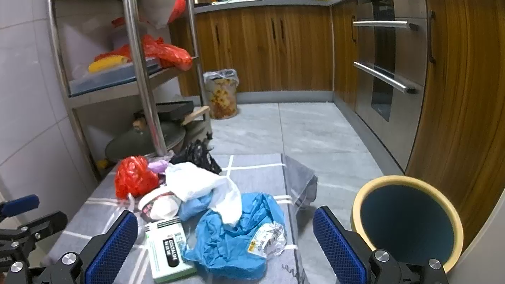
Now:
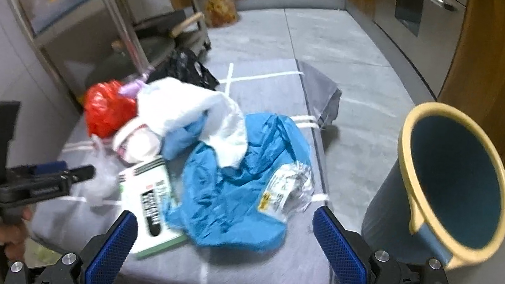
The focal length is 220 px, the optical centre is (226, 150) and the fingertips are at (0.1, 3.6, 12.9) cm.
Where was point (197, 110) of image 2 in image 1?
[209, 187]
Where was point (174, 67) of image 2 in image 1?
[192, 155]
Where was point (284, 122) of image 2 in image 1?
[267, 198]
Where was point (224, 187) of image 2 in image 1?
[225, 237]
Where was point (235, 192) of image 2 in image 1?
[232, 240]
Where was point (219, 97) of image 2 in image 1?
[224, 180]
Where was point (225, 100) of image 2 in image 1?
[228, 182]
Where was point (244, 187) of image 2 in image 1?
[238, 237]
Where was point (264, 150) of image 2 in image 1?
[253, 215]
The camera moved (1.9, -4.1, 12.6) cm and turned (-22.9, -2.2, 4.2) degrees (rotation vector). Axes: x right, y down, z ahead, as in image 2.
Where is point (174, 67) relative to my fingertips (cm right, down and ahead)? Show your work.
Same point in image 1: (192, 155)
Lens distortion: too large to triangulate
Depth ~ 32.3 cm
Right of the camera ~ -8.2 cm
Down from the camera ~ -13.0 cm
Offset = (right, down, depth) - fingertips = (-8.2, -13.0, 32.3) - (0.1, 3.6, 12.9) = (-8.3, -16.6, 19.4) cm
Would closing now pinch that exact spot? no
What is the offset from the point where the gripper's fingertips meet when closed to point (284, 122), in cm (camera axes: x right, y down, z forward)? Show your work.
Same point in image 1: (267, 198)
Lens distortion: too large to triangulate
Depth ~ 25.3 cm
Right of the camera ~ 6.9 cm
Down from the camera ~ -3.2 cm
Offset = (right, down, depth) - fingertips = (6.9, -3.2, 25.3) - (0.1, 3.6, 12.9) = (6.8, -6.8, 12.4) cm
Would closing now pinch that exact spot? no
